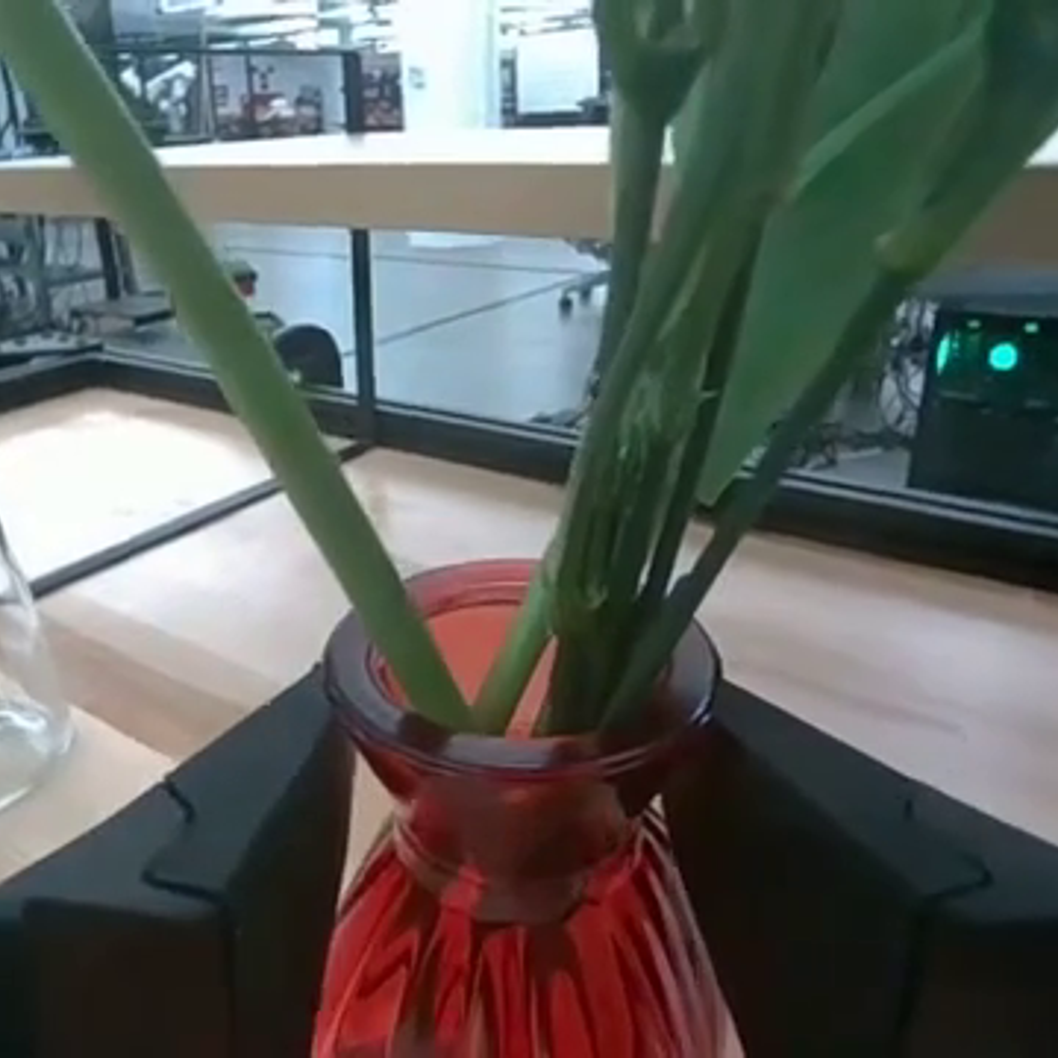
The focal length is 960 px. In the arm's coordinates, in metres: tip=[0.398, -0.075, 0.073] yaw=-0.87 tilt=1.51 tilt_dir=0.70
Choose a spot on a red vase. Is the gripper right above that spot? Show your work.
Red vase: at (521, 839)
Spot straight below the gripper: (506, 695)
Offset right in the picture ≈ -0.001 m
Offset up in the picture ≈ -0.026 m
Picture right, in the arm's axes = (cos(yaw), sin(yaw)) = (cos(-0.87), sin(-0.87)) = (0.645, -0.764)
Picture up, in the arm's axes = (-sin(yaw), cos(yaw)) = (0.764, 0.645)
Move = offset right × picture right + offset up × picture up = -0.001 × (0.645, -0.764) + (-0.026) × (0.764, 0.645) = (-0.021, -0.016) m
Goal = tip + move = (0.398, -0.075) + (-0.021, -0.016) = (0.377, -0.091) m
Length of the move = √((-0.021)² + (-0.016)²) = 0.026 m
Lined up (within 0.02 m)? 0.026 ≥ 0.02, so no
